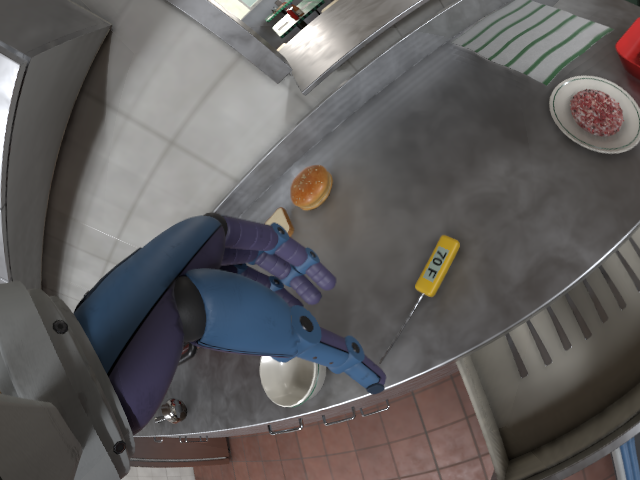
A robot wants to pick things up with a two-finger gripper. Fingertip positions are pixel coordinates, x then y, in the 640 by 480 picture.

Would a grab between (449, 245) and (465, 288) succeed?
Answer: No

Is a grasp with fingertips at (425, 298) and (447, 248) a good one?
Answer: No

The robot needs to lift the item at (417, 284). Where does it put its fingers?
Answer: [[415, 267], [454, 287]]

